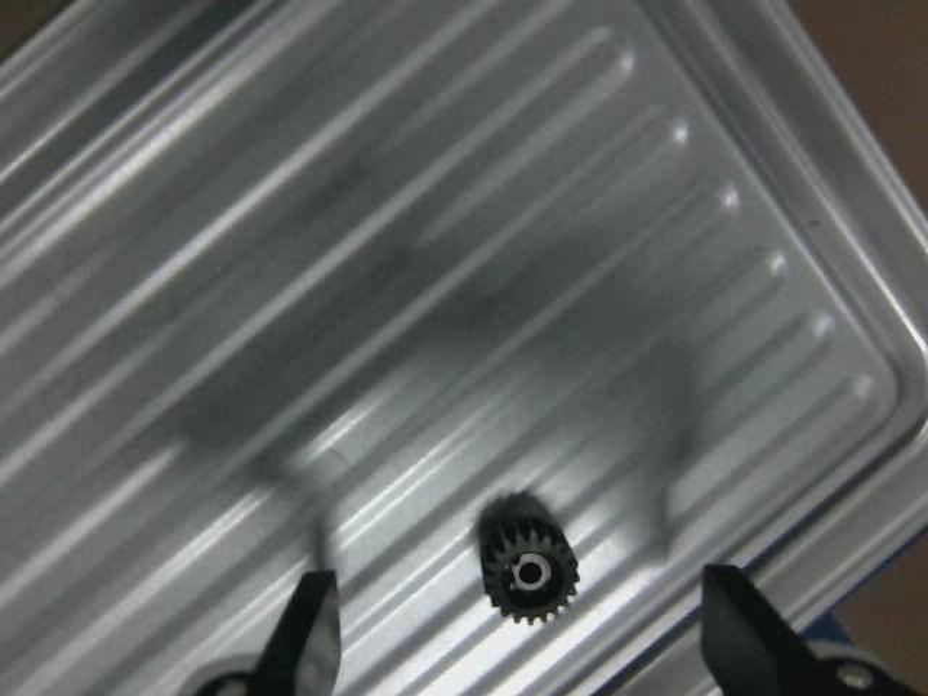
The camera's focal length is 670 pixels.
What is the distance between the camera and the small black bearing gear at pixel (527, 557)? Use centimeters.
Approx. 14.8 centimeters.
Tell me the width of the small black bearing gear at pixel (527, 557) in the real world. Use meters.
Approx. 0.020 meters.
